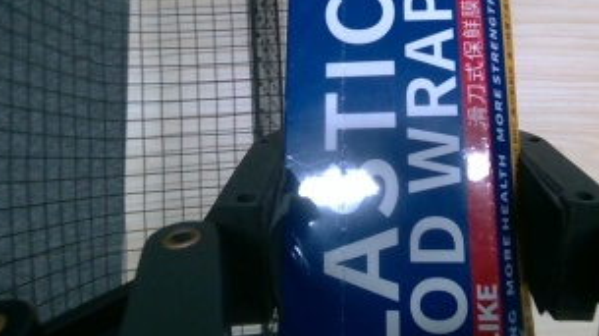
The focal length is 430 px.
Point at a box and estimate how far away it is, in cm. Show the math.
Location: (403, 295)
Edges: (285, 133), (515, 133)
Apparent span = 515 − 285 = 230 px
True span ≈ 4.6 cm
Depth = focal length × true span ÷ apparent span = 430 × 4.6 ÷ 230 = 8.6 cm
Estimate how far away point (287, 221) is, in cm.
8.4
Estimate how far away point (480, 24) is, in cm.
8.8
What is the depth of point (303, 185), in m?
0.085
